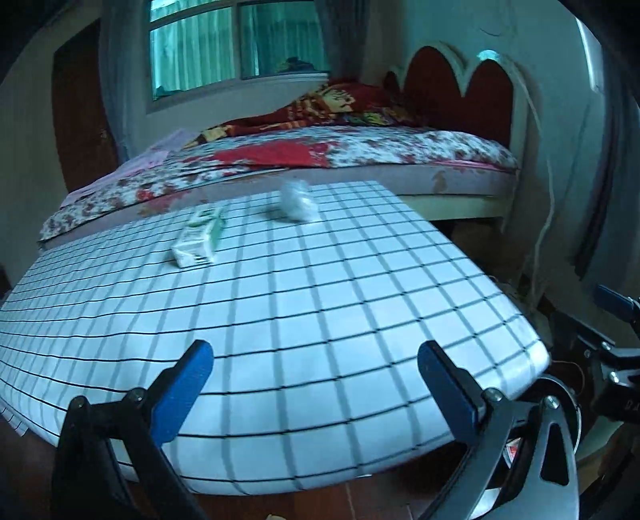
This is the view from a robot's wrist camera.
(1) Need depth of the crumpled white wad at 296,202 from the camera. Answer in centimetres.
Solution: 37.4 cm
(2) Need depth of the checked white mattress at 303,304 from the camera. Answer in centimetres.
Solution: 25.1 cm
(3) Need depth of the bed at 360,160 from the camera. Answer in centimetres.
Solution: 58.7 cm
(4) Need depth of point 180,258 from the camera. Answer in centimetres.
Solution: 31.3 cm
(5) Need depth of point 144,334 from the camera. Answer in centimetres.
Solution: 22.5 cm
